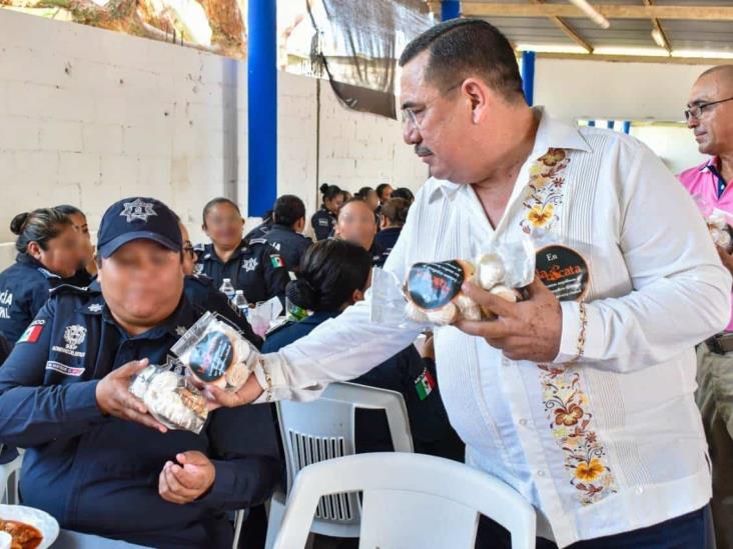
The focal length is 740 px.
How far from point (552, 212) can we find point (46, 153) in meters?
4.71

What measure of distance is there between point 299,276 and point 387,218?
3593 mm

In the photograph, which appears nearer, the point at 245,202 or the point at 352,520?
the point at 352,520

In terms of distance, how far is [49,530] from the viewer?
1.36m

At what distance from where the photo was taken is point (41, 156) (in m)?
5.14

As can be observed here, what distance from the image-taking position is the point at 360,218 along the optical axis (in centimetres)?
524

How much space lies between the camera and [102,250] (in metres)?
1.75

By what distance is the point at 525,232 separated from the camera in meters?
1.32

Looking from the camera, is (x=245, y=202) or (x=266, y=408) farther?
(x=245, y=202)

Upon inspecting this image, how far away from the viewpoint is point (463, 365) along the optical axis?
142 cm

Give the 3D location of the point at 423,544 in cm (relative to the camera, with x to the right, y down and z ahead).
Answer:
(13, 61, 167)

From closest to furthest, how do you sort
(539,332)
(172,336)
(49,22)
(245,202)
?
(539,332)
(172,336)
(49,22)
(245,202)

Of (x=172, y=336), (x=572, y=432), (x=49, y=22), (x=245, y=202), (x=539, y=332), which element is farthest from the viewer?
(x=245, y=202)

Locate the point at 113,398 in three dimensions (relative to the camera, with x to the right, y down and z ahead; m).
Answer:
(-0.50, 0.24, 1.45)

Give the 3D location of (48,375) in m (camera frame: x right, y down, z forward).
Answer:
(-0.74, 0.23, 1.71)

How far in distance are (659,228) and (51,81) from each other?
4.97 m

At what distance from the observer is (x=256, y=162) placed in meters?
7.44

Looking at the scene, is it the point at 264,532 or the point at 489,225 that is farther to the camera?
the point at 264,532

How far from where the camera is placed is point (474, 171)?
138 centimetres

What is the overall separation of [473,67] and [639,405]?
668 mm

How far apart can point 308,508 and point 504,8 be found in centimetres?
1129

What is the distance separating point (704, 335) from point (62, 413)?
4.10 feet

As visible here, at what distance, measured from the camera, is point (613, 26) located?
1312cm
